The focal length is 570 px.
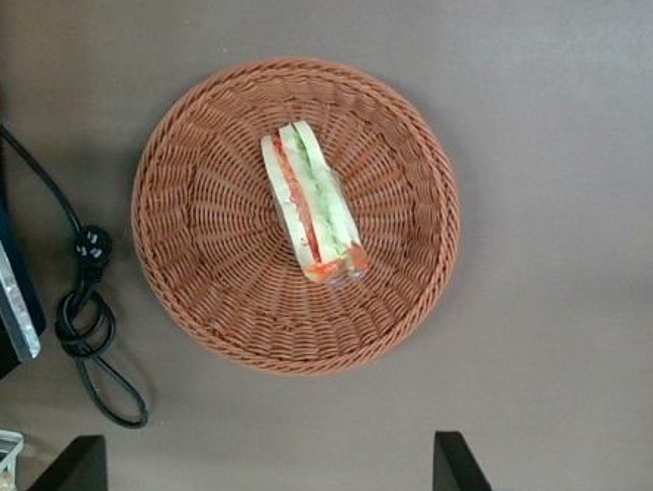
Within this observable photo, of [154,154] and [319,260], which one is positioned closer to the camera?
[319,260]

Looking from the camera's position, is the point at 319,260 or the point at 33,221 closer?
the point at 319,260

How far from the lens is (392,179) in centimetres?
53.5

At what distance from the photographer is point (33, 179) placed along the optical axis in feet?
1.880

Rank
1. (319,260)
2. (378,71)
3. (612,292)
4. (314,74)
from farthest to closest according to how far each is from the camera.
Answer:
(612,292) > (378,71) > (314,74) > (319,260)

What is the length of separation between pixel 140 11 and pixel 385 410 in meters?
0.466

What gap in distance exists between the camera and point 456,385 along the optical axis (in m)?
0.604

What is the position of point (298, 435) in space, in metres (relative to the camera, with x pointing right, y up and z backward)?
(-0.030, -0.207, -0.633)

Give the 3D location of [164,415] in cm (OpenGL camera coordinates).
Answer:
(-17.6, -18.4, -63.7)

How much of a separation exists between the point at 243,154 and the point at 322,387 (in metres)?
0.259

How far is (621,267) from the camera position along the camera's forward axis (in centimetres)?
55.7

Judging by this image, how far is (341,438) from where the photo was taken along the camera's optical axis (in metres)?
0.630

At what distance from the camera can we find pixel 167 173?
52.5cm

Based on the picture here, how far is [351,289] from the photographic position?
1.872 ft

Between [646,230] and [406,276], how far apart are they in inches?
9.50

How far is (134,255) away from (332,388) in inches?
9.71

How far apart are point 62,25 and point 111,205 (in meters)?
0.173

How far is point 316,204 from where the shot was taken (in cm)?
46.0

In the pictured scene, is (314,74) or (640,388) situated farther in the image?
(640,388)

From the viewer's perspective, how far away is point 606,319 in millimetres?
573

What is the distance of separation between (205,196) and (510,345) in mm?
343

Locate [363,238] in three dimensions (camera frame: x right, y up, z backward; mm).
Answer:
(36, 7, -548)

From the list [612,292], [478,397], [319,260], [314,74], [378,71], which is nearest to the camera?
[319,260]
